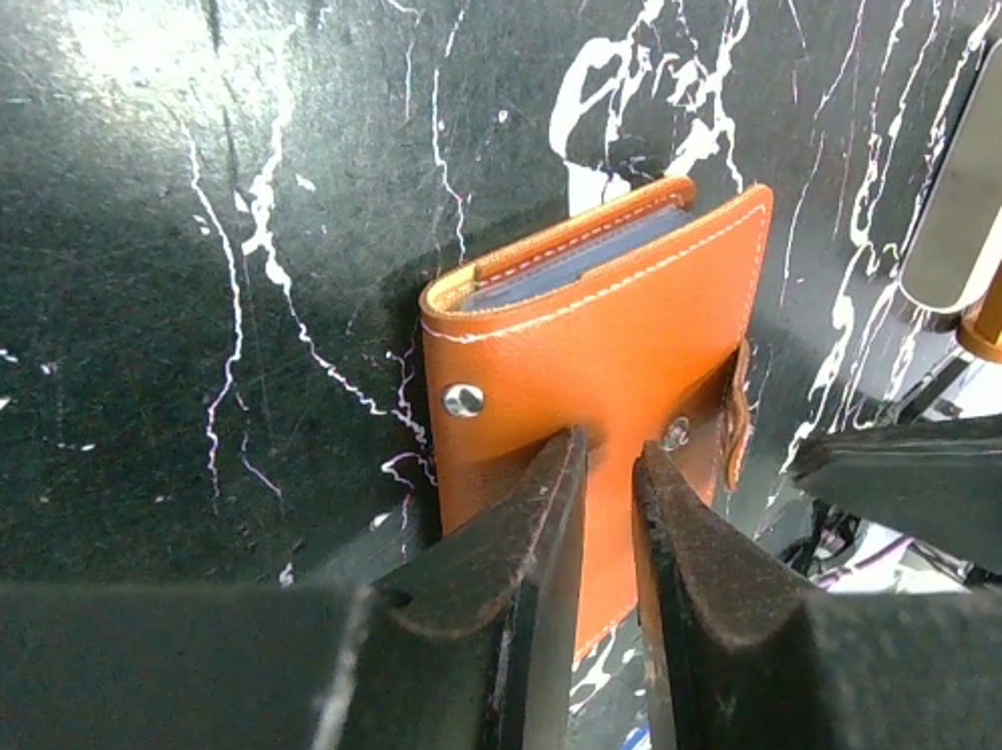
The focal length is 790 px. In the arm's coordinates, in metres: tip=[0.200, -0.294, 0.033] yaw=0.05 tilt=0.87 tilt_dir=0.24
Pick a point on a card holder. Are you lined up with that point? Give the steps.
Card holder: pixel (630, 352)
Going straight down, the gripper lands at: (596, 444)
Gap right in the image ≈ 0.010 m
Gap up in the image ≈ 0.018 m
Image right, in the arm's axes = (cos(yaw), sin(yaw)) = (cos(0.05), sin(0.05)) = (0.999, 0.050)
Image up, in the arm's axes = (-sin(yaw), cos(yaw)) = (-0.050, 0.999)
Move = gap right × image right + gap up × image up = 0.010 × (0.999, 0.050) + 0.018 × (-0.050, 0.999) = (0.009, 0.018) m
Goal = tip + move = (0.200, -0.294) + (0.009, 0.018) = (0.209, -0.276) m
Length of the move = √(0.009² + 0.018²) = 0.02012 m
Lined up (within 0.02 m)? 0.02012 ≥ 0.02, so no
